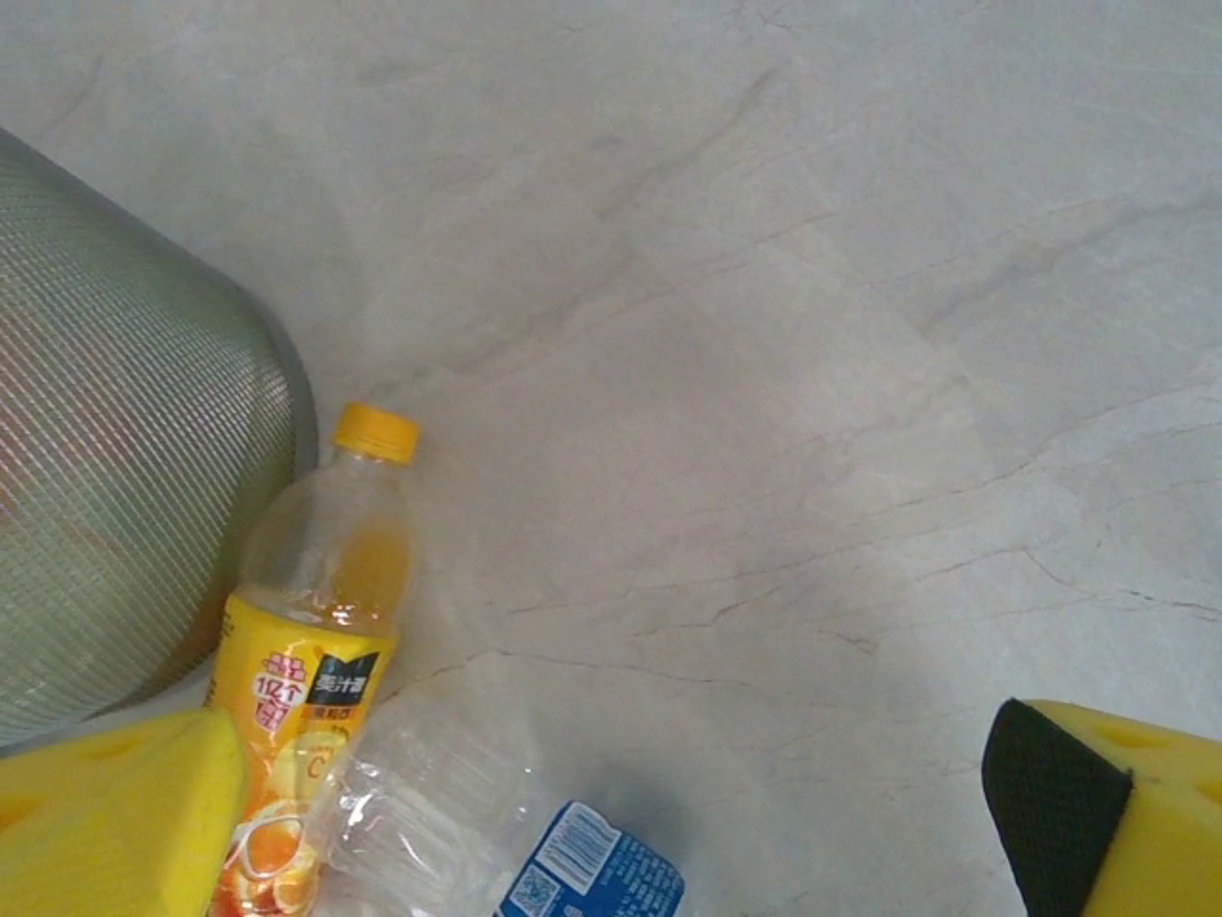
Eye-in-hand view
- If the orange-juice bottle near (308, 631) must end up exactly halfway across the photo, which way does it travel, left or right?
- right
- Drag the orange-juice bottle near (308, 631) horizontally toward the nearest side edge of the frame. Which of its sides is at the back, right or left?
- right
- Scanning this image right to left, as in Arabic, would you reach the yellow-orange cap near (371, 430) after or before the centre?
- after
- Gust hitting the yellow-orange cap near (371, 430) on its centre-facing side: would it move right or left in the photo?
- left
